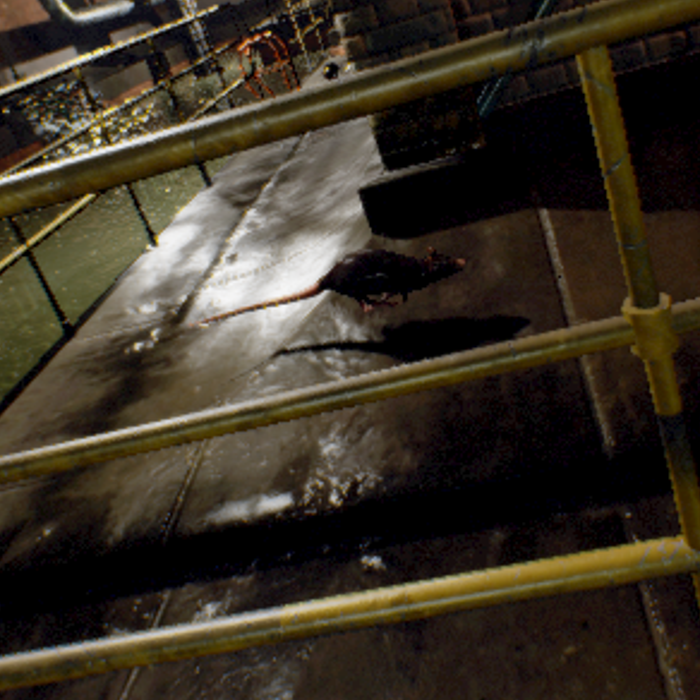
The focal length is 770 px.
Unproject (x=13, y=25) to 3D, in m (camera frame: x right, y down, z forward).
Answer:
(-10.86, -10.61, 24.20)

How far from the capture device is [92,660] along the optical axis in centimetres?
135

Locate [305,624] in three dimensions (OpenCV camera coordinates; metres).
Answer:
(-0.06, 0.40, 1.25)

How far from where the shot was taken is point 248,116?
0.85m

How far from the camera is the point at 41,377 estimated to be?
399cm

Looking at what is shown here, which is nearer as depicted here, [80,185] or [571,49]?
[571,49]

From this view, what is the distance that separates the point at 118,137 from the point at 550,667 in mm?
25593

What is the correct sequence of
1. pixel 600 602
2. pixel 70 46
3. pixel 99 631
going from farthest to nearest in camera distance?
pixel 70 46, pixel 99 631, pixel 600 602

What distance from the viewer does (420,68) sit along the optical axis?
792 mm

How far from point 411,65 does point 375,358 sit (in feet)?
6.23

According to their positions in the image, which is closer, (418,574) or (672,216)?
(418,574)

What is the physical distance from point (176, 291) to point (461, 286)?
2.21 m

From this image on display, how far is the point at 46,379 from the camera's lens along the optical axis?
3.94 meters

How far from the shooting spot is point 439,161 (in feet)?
9.45

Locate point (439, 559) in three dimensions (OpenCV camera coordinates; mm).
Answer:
(236, 509, 2051)

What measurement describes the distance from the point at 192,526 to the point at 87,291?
19779 millimetres

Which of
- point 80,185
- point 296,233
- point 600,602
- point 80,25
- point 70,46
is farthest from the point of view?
point 70,46

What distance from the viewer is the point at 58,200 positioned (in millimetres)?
935

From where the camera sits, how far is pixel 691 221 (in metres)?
2.53

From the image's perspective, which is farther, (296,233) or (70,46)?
(70,46)

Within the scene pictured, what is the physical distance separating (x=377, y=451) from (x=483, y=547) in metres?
0.43

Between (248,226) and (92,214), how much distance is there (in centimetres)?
1989

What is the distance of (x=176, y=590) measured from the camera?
7.58 feet
